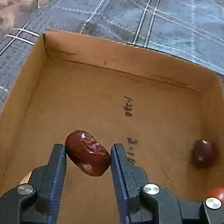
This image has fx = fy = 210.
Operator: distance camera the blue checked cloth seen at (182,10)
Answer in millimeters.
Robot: 331mm
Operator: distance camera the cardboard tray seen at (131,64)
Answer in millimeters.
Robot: 223mm
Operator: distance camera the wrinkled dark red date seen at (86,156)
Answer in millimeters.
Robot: 117mm
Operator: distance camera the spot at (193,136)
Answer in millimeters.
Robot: 211mm
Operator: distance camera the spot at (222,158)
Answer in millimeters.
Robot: 183mm
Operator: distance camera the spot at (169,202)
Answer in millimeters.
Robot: 73mm
